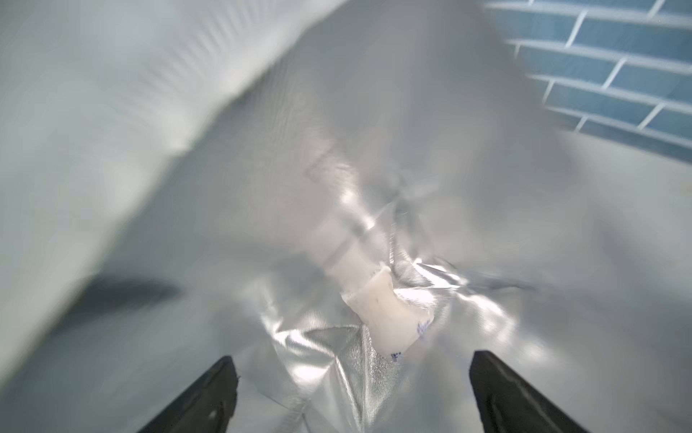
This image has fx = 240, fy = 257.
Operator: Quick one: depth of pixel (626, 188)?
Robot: About 0.321 metres.
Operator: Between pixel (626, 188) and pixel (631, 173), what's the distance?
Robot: About 0.026 metres.
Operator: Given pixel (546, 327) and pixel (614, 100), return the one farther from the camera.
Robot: Pixel (614, 100).
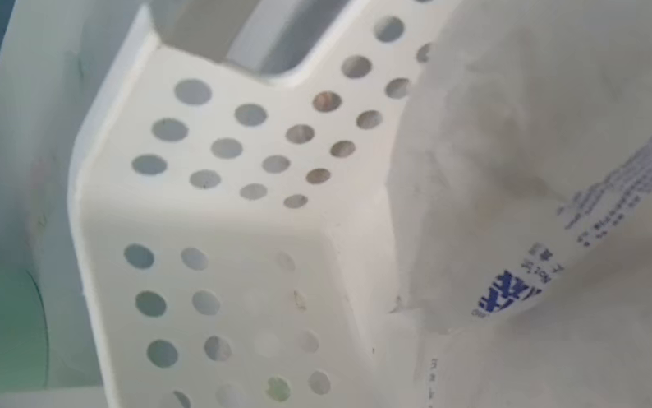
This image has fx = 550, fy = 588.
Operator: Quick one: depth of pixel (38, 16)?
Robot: About 0.508 metres.
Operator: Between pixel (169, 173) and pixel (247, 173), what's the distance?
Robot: About 0.022 metres.
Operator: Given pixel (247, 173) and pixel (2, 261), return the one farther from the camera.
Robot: Pixel (2, 261).
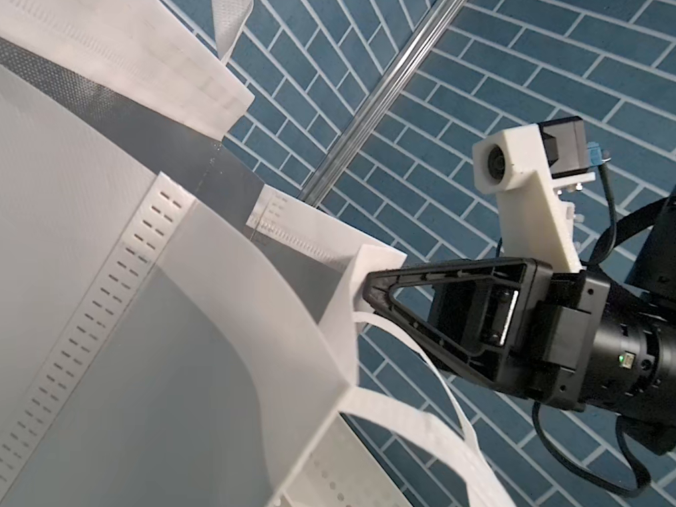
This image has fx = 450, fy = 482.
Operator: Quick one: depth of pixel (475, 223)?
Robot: About 0.850 metres.
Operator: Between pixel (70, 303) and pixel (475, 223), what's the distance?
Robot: About 0.803 metres.
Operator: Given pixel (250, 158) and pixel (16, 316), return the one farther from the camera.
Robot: Pixel (250, 158).
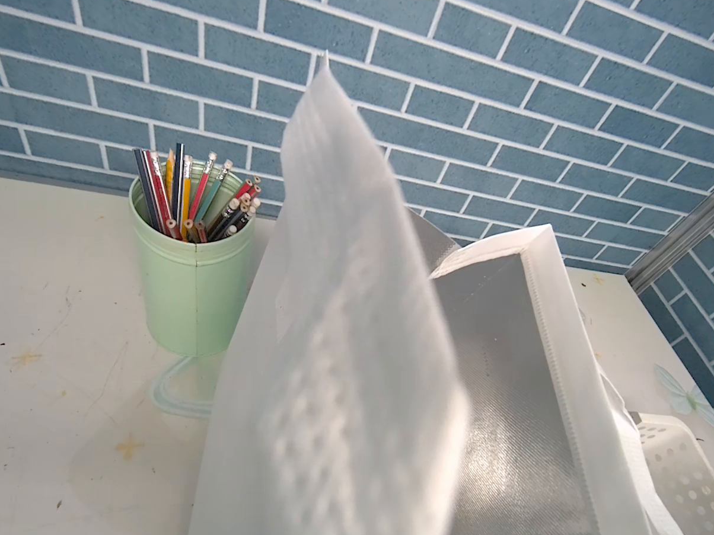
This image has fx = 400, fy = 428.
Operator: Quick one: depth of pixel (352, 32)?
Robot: About 0.482 metres.
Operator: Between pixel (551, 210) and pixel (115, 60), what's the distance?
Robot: About 0.653 metres.
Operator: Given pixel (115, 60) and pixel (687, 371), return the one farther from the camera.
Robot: Pixel (687, 371).
